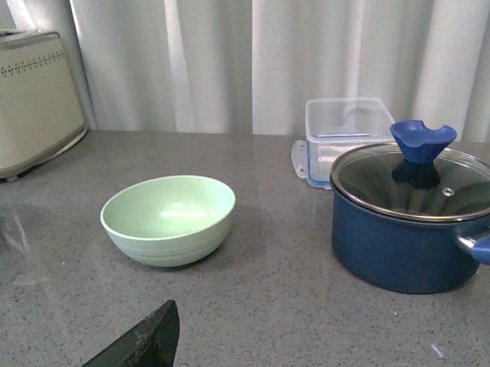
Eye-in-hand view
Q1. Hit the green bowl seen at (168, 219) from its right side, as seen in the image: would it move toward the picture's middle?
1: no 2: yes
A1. 1

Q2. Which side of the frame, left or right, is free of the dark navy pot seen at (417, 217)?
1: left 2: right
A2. 1

